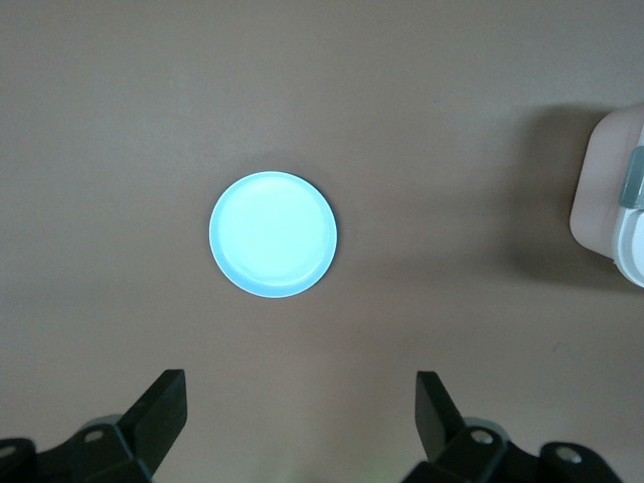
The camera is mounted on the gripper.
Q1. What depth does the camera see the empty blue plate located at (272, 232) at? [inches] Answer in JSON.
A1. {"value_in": 22.9}

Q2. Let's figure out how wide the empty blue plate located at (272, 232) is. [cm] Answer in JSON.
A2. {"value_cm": 18.9}

